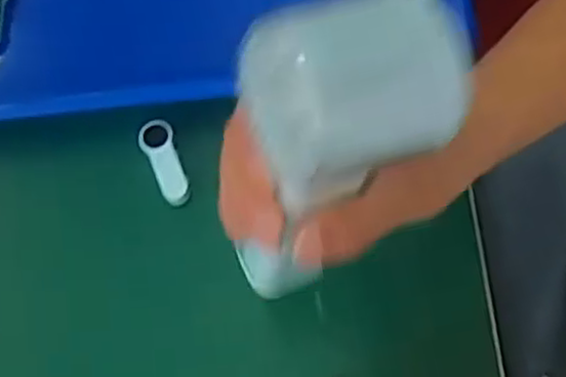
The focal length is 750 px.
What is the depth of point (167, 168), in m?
0.42
